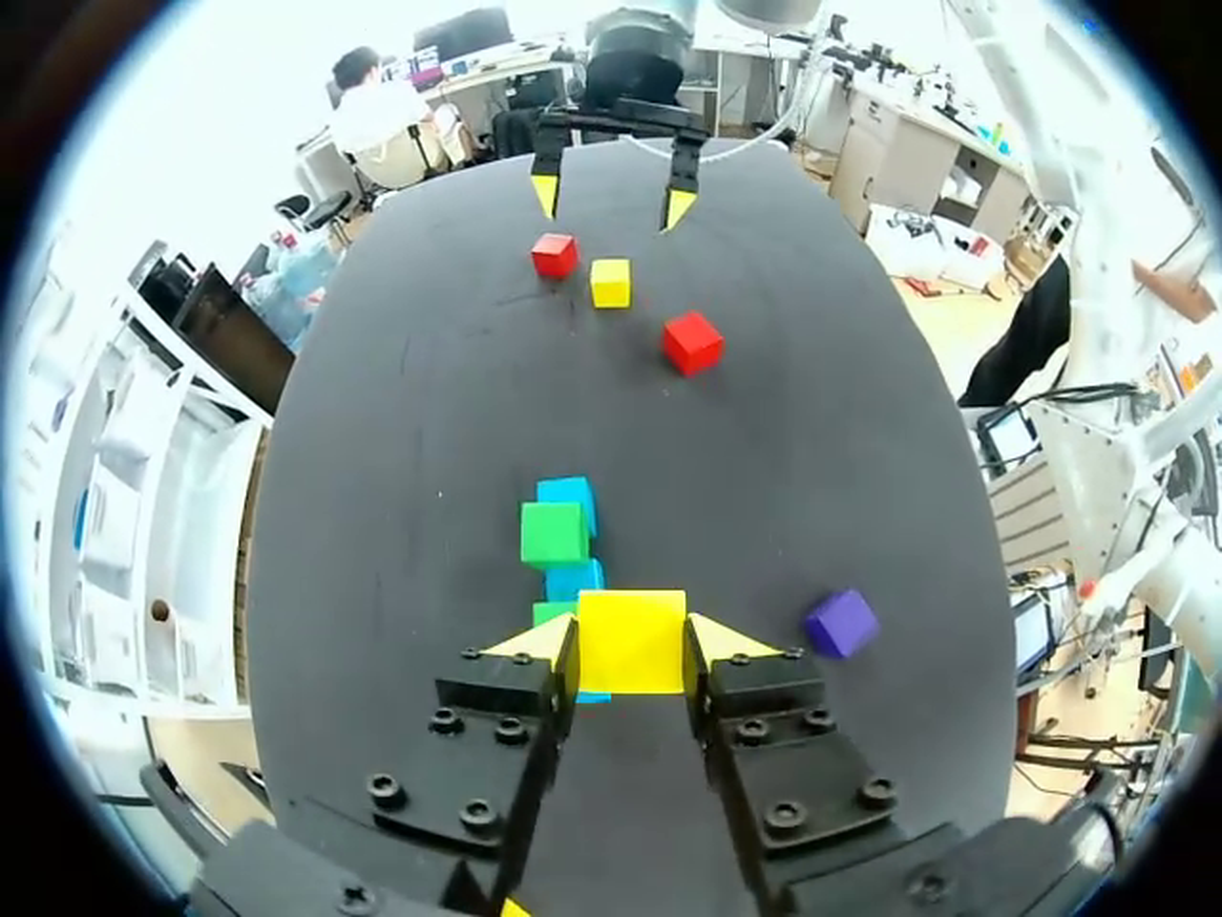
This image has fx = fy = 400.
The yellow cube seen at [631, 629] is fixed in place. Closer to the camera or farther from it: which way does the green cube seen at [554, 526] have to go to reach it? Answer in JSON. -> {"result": "closer"}
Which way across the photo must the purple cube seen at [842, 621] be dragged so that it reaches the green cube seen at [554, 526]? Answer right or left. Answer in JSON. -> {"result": "left"}
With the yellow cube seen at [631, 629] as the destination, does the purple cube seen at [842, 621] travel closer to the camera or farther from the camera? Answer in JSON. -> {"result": "closer"}
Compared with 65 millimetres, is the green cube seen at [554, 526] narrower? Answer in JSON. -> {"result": true}
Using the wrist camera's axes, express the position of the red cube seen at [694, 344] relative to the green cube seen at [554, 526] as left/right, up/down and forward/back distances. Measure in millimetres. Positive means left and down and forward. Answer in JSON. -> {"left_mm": -82, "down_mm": -115, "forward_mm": 75}
